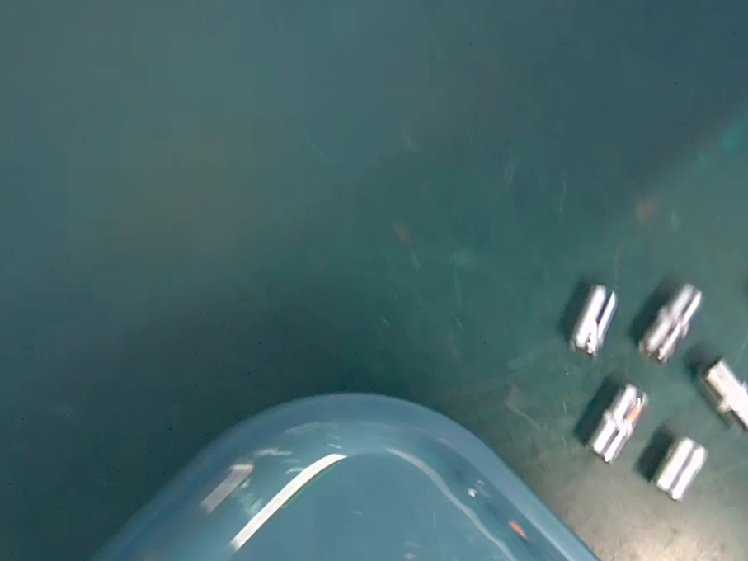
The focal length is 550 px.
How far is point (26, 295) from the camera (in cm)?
19.0
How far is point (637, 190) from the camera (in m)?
0.213
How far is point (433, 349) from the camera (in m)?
0.200
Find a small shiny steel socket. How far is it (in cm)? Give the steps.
Pixel: (669, 329)
Endpoints: (651, 357), (693, 287)
Span in pixels = √((693 − 651)² + (357 − 287)²) = 82 px
True span ≈ 3.0 cm
Depth = focal length × true span / span in pixels = 550 × 3.0 / 82 = 20.1 cm
